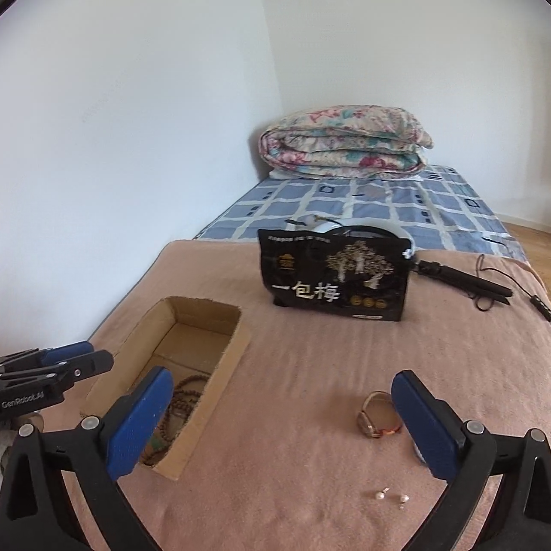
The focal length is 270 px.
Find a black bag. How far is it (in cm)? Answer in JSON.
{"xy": [337, 276], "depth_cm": 39.8}
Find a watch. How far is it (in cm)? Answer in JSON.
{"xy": [376, 418], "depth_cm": 28.2}
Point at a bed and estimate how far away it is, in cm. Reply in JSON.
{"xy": [321, 358], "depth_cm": 37.3}
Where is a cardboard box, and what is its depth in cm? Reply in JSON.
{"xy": [230, 353], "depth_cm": 34.6}
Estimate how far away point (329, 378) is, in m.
0.344
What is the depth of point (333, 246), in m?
0.372
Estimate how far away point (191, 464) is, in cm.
26.8
